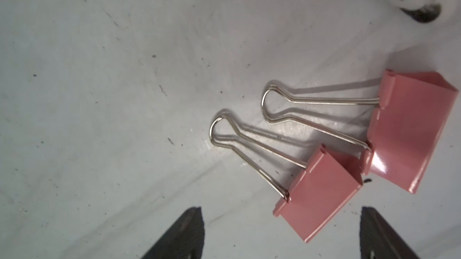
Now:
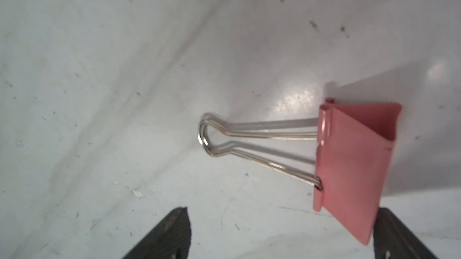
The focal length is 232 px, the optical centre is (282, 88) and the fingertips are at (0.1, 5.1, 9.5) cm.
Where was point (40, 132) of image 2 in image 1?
[70, 218]
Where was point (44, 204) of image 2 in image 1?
out of view
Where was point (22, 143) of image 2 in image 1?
[48, 224]
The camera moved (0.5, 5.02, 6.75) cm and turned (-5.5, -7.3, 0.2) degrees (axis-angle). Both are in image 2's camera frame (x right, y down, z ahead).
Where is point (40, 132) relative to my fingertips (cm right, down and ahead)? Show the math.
Match in image 1: (70, 218)
Lens distortion: small
With the camera's turn undone = (70, 218) rotated by (5.5, 7.3, -0.2) degrees = (127, 180)
Parallax in x = 127 - 40 = 87 px
Pixels from centre = 127 - 282 = -155 px
Depth = (focal length · move right - pixels from centre · move ahead) / parallax = (232 · 0.5 - (-155) · 6.75) / 87 = (116 - (-1046.25)) / 87 = 1162.25 / 87 = 13.4 cm
Right of the camera = (x - centre x) · depth / focal length = (40 - 282) · 13.4 / 232 = -14.0 cm
Down from the camera = (y - centre y) · depth / focal length = (132 - 88) · 13.4 / 232 = 2.5 cm
From the fingertips = (right, down, depth) - fingertips = (-14.0, 2.5, 13.4) - (0.1, 5.1, 9.5) = (-14.1, -2.6, 3.9) cm
Between the fingers? no
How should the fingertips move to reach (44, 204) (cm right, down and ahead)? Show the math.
Match in image 1: out of view, so can't triangulate
Estimated depth ≈ 18.8 cm
Right of the camera ≈ -19.3 cm
Down from the camera ≈ 8.7 cm
From the fingertips = (right, down, depth) - fingertips = (-19.3, 8.7, 18.8) - (0.1, 5.1, 9.5) = (-19.4, 3.6, 9.3) cm
Between the fingers? no
